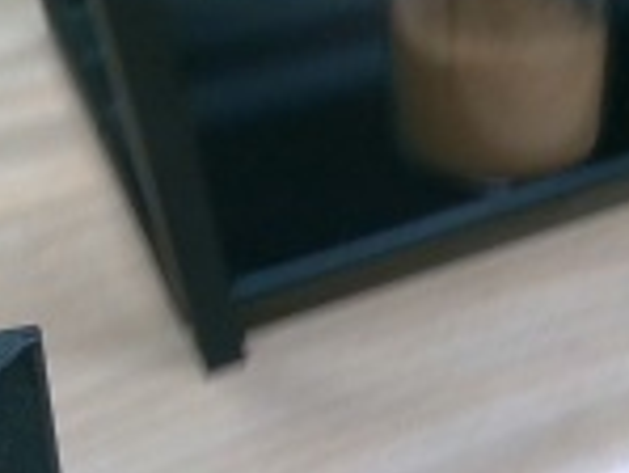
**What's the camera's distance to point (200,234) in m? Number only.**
0.150

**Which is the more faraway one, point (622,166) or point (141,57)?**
point (622,166)

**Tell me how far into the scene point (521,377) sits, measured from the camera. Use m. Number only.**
0.147

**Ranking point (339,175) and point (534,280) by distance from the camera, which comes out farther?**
point (339,175)

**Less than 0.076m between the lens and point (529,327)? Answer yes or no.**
no

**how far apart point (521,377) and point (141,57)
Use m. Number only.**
0.076

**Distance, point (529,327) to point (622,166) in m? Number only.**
0.048

